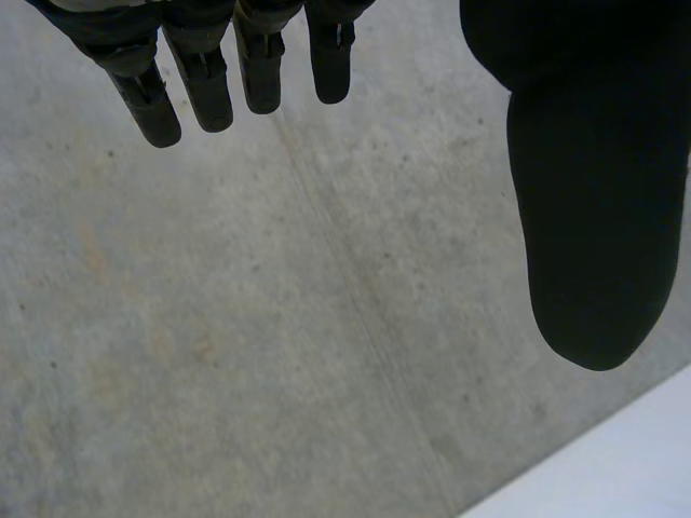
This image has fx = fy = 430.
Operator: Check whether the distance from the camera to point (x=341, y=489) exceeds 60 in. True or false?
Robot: false
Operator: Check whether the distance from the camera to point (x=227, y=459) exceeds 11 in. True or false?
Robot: true
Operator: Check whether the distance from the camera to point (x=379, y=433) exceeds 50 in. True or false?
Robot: false
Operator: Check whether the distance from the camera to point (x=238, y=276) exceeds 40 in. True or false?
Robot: false
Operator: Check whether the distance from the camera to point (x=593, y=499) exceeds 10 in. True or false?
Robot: true
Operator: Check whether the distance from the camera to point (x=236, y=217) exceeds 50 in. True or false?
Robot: false
